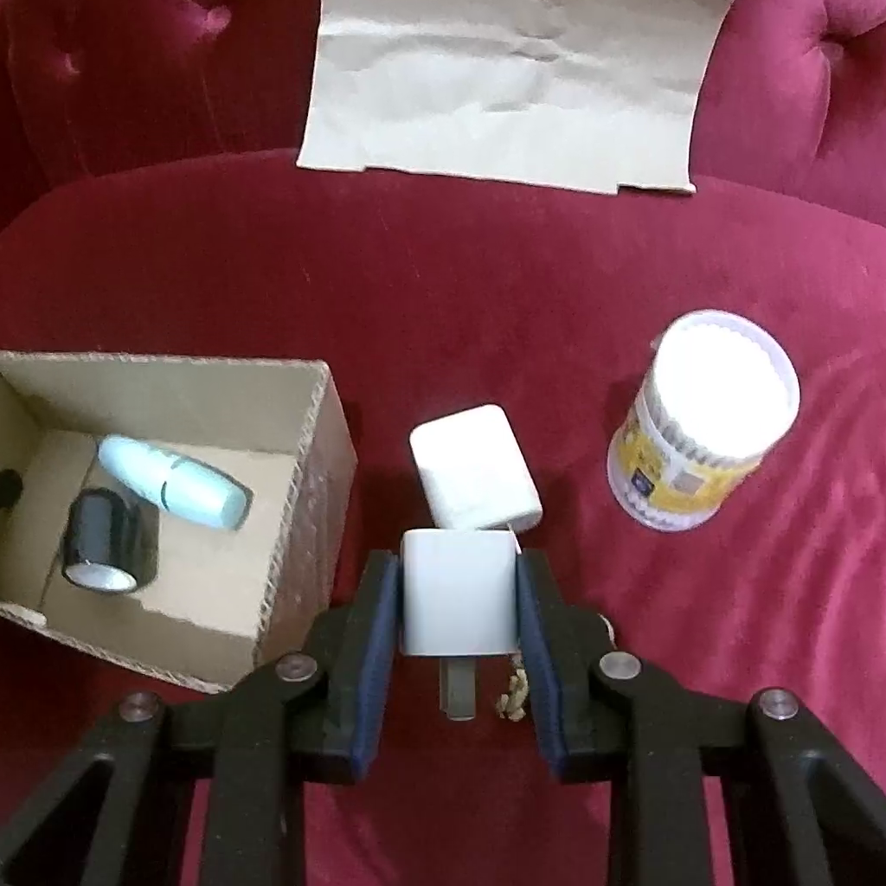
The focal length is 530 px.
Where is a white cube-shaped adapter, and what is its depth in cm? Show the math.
Position in the image: (459, 575)
Opposite edges: (459, 530), (459, 655)
Span in pixels = 655 - 530 = 125 px
Physical span ≈ 2.8 cm
Depth = focal length · physical span / span in pixels = 530 · 2.8 / 125 = 11.9 cm
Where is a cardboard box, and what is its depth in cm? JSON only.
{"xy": [229, 599], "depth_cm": 20.0}
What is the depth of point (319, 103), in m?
0.350
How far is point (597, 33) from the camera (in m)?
0.302
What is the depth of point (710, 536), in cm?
21.6
